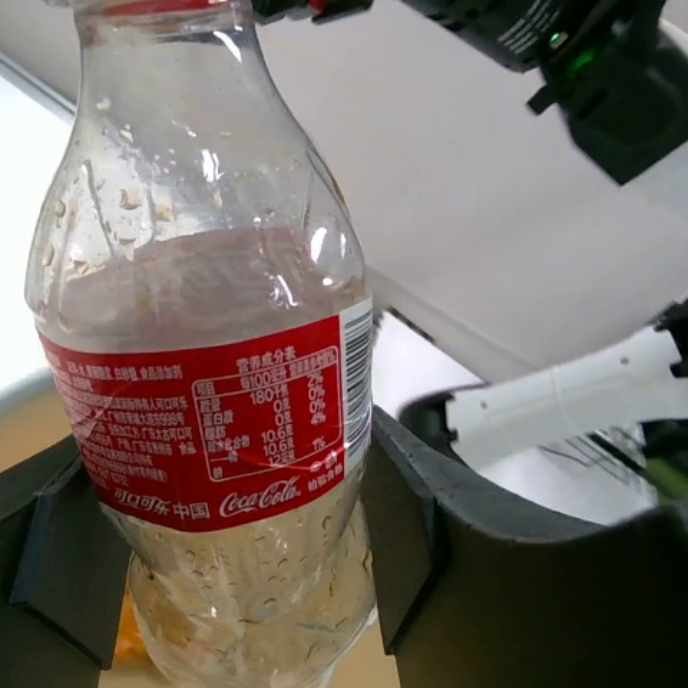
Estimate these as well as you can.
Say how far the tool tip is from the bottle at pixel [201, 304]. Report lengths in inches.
2.9

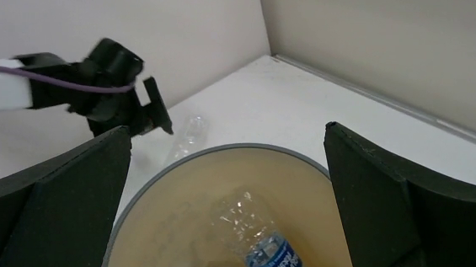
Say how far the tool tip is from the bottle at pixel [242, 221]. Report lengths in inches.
13.1

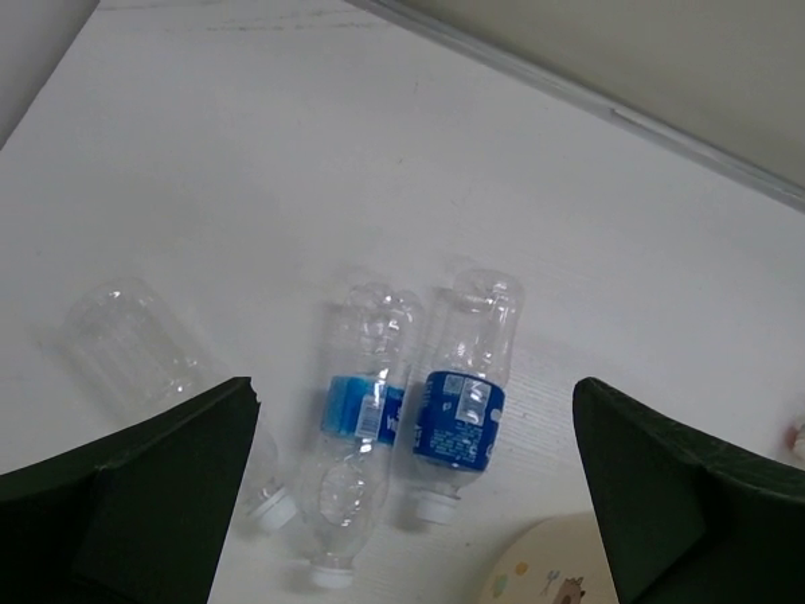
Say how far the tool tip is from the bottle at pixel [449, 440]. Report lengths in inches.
10.2

